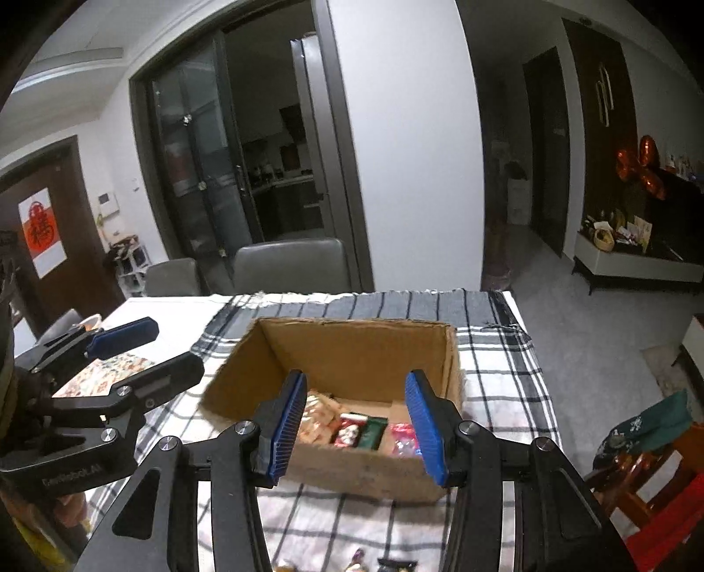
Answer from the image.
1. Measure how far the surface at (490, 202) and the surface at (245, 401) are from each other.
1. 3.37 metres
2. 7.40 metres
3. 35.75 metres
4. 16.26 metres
1
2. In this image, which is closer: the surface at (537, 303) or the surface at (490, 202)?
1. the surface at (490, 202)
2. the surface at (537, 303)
2
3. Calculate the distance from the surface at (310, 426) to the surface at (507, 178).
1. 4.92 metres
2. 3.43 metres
2
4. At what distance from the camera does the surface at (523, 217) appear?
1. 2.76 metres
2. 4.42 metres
1
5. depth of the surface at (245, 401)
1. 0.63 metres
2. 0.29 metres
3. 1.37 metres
2
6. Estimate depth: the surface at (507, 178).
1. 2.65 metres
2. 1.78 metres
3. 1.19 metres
1
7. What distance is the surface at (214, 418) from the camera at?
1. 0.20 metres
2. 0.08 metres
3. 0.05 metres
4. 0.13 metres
1
